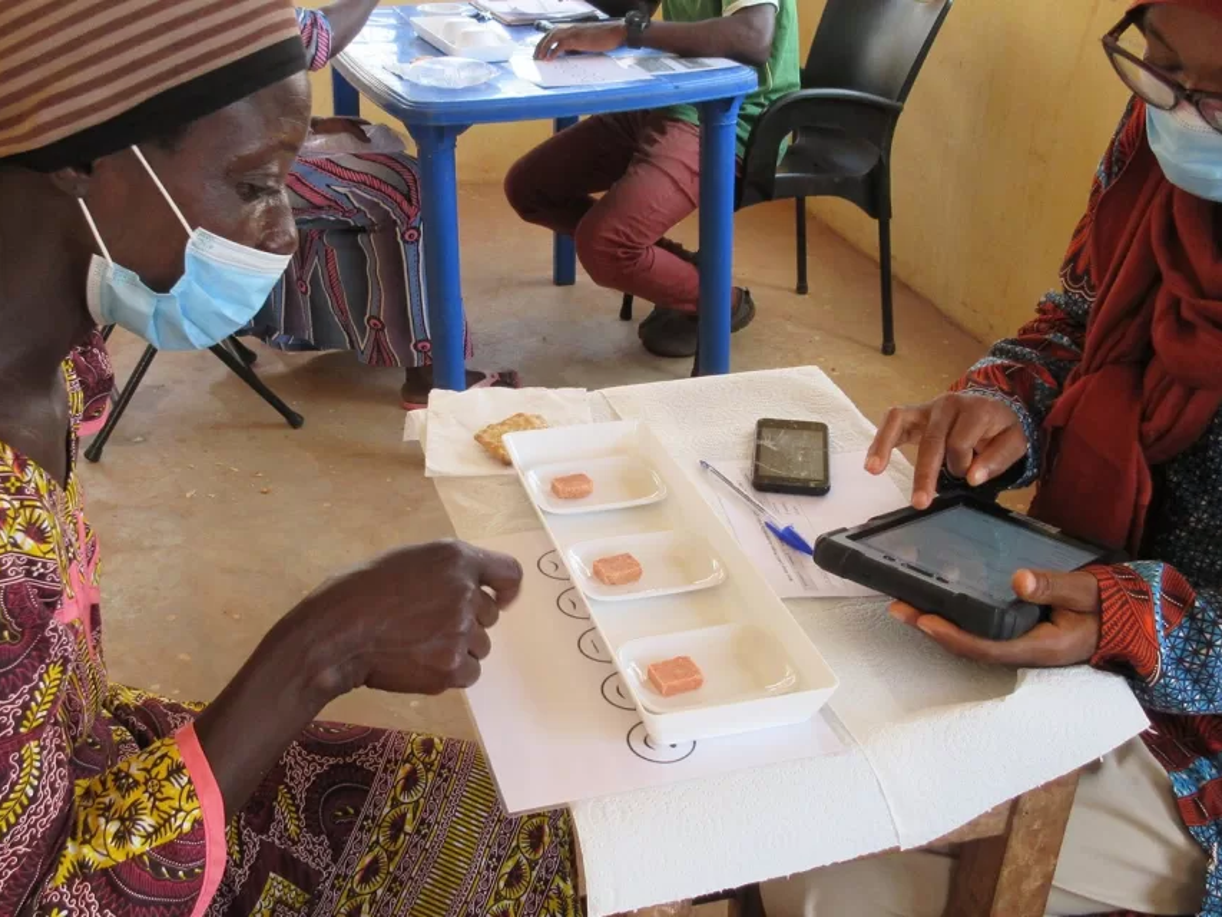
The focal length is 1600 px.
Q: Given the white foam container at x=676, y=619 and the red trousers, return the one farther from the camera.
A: red trousers
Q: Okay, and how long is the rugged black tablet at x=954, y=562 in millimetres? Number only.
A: 209
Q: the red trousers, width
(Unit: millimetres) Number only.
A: 389
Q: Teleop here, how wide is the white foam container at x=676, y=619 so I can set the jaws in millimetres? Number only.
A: 113
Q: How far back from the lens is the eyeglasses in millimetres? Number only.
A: 1120
